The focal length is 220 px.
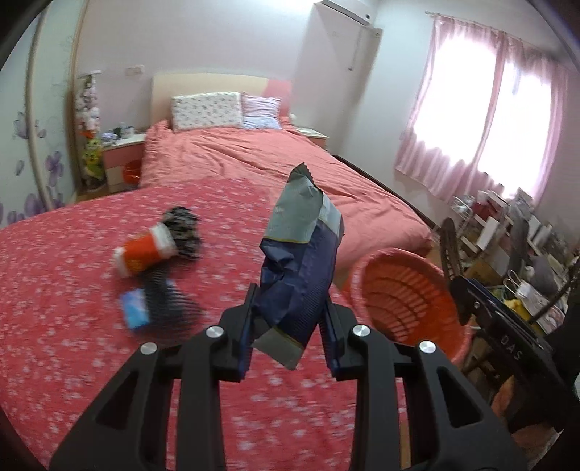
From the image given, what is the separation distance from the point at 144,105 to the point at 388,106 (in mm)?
2790

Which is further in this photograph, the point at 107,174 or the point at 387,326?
the point at 107,174

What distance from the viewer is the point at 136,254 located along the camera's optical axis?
231mm

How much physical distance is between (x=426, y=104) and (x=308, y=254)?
276.3 cm

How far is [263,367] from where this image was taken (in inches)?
8.13

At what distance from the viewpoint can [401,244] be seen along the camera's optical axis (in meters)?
0.99

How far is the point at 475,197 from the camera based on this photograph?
5.121ft

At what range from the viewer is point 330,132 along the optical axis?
112.59 inches

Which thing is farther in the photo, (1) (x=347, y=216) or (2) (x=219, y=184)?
(1) (x=347, y=216)

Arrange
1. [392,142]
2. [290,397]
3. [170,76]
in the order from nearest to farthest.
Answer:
[290,397] < [170,76] < [392,142]

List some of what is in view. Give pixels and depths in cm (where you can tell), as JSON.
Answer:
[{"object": "nightstand", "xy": [123, 152], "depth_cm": 140.1}, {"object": "blue packet", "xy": [135, 308], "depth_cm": 19.8}, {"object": "black comb", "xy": [170, 301], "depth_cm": 22.0}, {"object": "black patterned wad", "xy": [183, 232], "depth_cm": 28.0}, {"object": "pink bed", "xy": [272, 159], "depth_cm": 140.3}, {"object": "red flowered cloth", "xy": [73, 290]}]

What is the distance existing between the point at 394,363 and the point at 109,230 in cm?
43.0

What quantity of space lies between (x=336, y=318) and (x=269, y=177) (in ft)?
3.79

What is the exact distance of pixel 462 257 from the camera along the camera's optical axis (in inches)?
65.61

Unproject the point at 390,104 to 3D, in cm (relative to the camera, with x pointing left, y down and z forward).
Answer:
(-129.5, -168.7, 226.3)

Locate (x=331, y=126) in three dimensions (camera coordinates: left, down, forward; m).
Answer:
(-0.589, -1.543, 2.805)

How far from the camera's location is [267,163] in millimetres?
1340

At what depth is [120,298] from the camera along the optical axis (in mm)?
220
